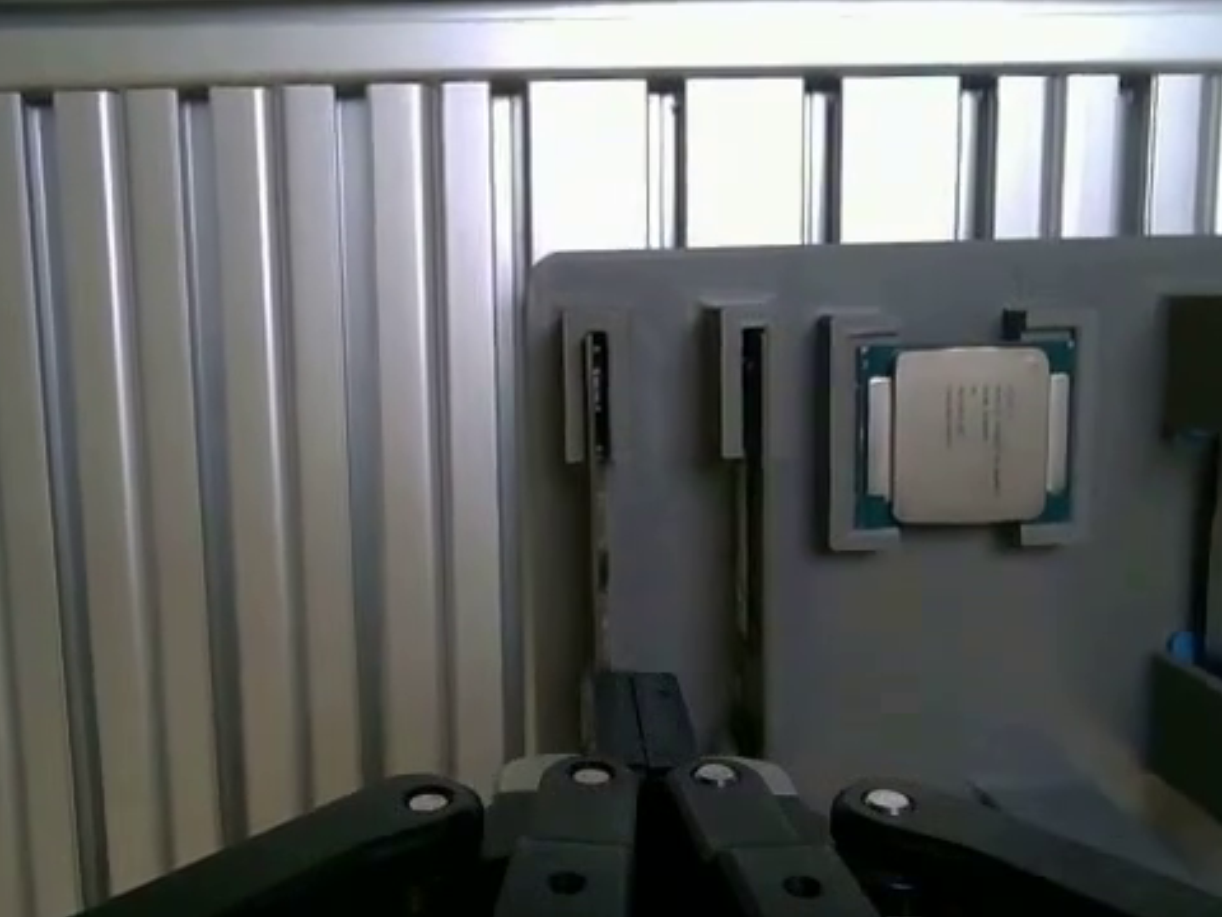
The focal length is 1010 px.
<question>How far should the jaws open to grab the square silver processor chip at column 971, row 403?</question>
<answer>It measures about 37 mm.</answer>
